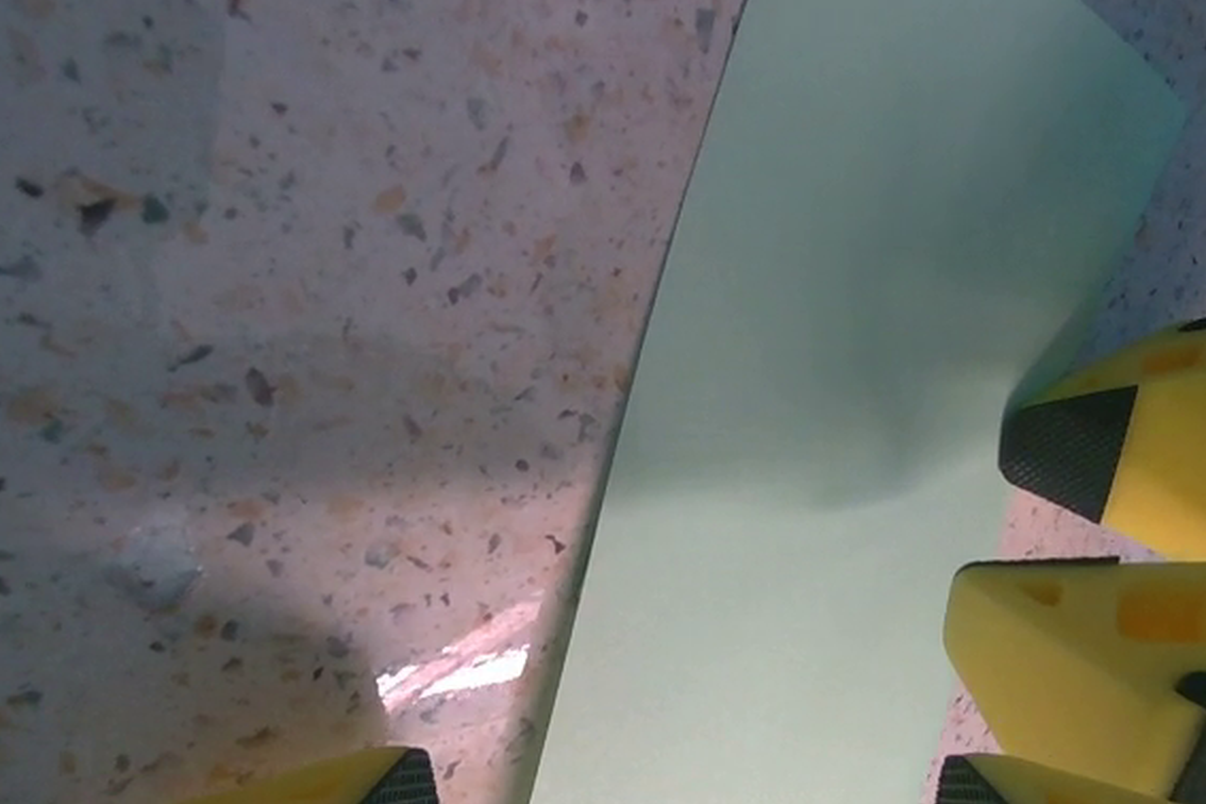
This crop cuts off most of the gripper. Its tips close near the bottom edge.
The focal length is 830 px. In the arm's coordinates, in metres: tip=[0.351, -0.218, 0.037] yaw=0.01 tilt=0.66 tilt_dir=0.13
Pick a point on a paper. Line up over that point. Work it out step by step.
Paper: pixel (802, 528)
Where the gripper would land: (569, 676)
Offset right in the image: about 0.042 m
Offset up in the image: about 0.010 m
Image right, in the arm's axes = (cos(yaw), sin(yaw)) = (cos(0.01), sin(0.01)) = (1.000, 0.010)
Image up, in the arm's axes = (-sin(yaw), cos(yaw)) = (-0.010, 1.000)
Move = offset right * image right + offset up * image up = 0.042 * (1.000, 0.010) + 0.010 * (-0.010, 1.000) = (0.042, 0.010) m
Target = tip + move = (0.351, -0.218) + (0.042, 0.010) = (0.393, -0.208) m
Distance to move = sqrt(0.042^2 + 0.010^2) = 0.043 m
Already lined up (within 0.02 m)? 0.043 >= 0.02, so no
